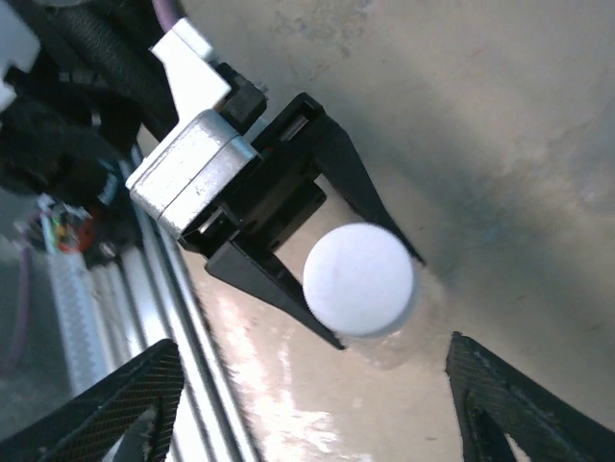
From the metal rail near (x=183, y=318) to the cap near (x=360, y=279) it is 29.1 centimeters.
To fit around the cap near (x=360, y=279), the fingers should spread 3.8 centimeters.
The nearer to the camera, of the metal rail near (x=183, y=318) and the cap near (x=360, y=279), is the cap.
